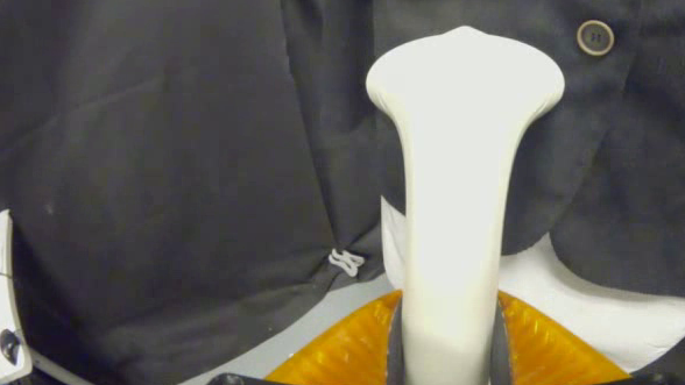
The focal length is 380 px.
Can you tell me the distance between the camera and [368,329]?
11.8cm

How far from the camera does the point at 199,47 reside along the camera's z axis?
27.10 inches

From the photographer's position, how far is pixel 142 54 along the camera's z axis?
0.62 meters

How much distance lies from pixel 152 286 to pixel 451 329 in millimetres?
886

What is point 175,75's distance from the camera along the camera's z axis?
0.69 m

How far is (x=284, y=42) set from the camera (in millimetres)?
801

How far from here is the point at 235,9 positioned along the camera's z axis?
691 millimetres

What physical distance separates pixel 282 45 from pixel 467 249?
2.674ft

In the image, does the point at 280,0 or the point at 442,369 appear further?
the point at 280,0

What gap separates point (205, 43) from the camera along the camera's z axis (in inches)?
27.24

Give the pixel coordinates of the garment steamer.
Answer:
[461, 187]

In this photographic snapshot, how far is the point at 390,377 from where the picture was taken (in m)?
0.09

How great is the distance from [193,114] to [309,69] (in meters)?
0.29

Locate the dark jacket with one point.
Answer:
(630, 71)

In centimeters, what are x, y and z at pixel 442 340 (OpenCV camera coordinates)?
(2.8, 5.5, 10.9)

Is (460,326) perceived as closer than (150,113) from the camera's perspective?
Yes

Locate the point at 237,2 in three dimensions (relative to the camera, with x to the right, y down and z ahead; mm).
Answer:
(-257, -439, 685)

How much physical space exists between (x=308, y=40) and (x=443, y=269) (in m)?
0.78
